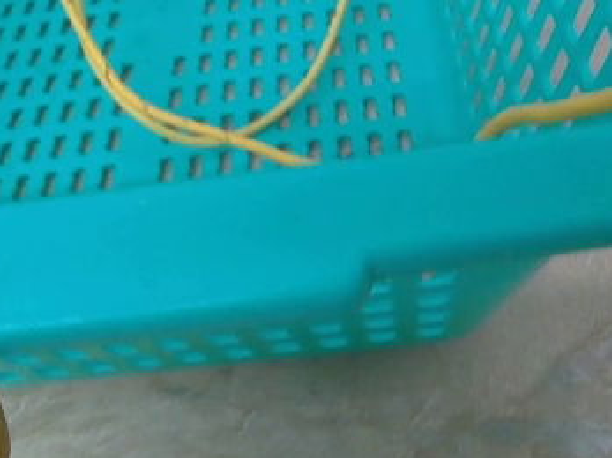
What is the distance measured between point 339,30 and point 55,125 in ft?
0.325

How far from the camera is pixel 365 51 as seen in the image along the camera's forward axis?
0.227 metres

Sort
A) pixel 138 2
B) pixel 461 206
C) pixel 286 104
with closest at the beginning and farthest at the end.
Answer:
pixel 461 206 → pixel 286 104 → pixel 138 2

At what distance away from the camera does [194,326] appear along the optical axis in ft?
0.228

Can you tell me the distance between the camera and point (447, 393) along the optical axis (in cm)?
16.4

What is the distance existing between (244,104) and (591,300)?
0.389 feet

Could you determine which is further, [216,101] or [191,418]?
[216,101]

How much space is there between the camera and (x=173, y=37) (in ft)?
0.805

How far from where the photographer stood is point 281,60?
0.768ft

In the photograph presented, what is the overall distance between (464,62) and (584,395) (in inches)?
3.83

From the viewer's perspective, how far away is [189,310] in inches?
2.66

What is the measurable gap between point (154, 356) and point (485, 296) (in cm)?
7.2

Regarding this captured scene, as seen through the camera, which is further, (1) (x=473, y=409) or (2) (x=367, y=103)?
(2) (x=367, y=103)

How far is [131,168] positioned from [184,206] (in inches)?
5.88

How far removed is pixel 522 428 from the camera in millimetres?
157

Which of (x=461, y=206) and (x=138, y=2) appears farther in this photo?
(x=138, y=2)

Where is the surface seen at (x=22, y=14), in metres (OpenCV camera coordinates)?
(-0.109, -0.082, 0.265)

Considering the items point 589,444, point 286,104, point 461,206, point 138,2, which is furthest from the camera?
point 138,2

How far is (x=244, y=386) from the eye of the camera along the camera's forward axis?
0.567 ft

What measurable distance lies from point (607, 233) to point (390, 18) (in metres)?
0.183

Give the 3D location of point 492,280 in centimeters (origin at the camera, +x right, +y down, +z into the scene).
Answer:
(3.2, 0.9, 11.7)

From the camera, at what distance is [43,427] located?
175 millimetres

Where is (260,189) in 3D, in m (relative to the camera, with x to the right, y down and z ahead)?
(-0.005, -0.004, 0.070)
